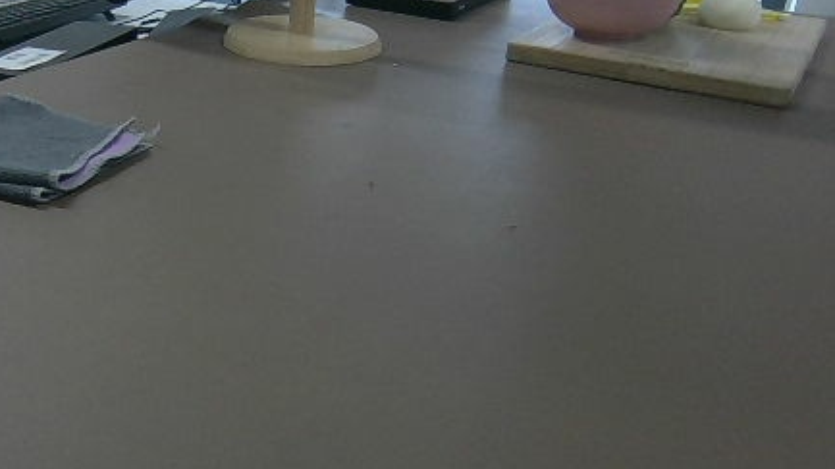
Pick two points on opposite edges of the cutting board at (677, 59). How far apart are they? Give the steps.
Real size ≈ 26.5 cm
Opposite edges: (510, 59), (810, 59)
Size in pixels = 810 - 510 = 300 px
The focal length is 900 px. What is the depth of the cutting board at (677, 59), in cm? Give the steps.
Depth = focal length * real size / size in pixels = 900 * 26.5 / 300 = 79.5 cm
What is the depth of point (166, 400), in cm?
35.2
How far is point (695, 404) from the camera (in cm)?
35.9
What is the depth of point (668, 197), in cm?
54.5
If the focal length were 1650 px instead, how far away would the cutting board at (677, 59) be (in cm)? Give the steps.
Depth = focal length * real size / size in pixels = 1650 * 26.5 / 300 = 145.8 cm
